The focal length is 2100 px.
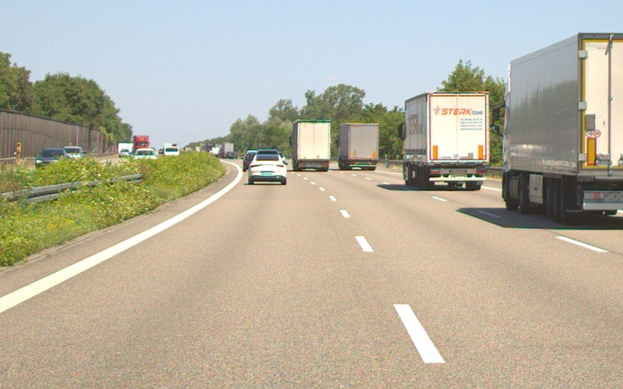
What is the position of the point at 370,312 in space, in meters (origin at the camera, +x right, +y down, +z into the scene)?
(0.55, 1.10, 19.82)

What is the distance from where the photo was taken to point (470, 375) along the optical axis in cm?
1431

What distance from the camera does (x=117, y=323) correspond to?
18.5 m

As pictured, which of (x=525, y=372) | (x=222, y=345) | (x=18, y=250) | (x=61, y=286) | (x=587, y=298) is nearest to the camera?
(x=525, y=372)

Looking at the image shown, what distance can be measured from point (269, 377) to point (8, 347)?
285 centimetres

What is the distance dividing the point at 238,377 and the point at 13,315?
567cm

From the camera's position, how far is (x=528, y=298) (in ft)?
71.7

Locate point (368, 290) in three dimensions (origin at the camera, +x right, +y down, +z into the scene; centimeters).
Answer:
(61, 104, 2285)

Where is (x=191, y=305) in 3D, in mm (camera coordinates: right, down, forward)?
(-1161, 1067, 20425)

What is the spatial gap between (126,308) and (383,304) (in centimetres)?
252

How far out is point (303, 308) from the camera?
2039 cm

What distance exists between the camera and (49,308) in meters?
20.2

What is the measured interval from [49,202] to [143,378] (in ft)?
82.0

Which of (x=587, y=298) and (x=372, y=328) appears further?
(x=587, y=298)

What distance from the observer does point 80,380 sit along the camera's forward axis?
13917 mm

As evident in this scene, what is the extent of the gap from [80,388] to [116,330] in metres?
4.17

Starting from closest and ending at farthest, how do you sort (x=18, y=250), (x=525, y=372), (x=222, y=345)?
(x=525, y=372), (x=222, y=345), (x=18, y=250)

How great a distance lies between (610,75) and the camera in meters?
41.6

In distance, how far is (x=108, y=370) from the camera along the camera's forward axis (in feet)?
47.8

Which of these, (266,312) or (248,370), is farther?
(266,312)

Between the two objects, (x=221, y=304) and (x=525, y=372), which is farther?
(x=221, y=304)

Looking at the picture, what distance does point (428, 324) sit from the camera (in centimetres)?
1854

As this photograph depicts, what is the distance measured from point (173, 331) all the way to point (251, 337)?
0.93 meters
